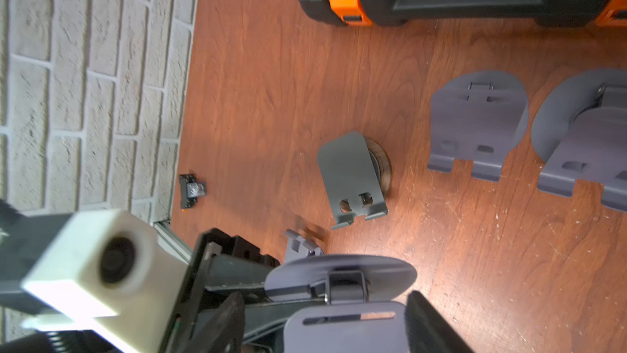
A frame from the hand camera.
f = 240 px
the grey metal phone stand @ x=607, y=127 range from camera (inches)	5.5
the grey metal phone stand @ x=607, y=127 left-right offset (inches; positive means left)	-6.4
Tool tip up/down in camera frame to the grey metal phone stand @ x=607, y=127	up
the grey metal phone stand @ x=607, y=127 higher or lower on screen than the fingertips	higher
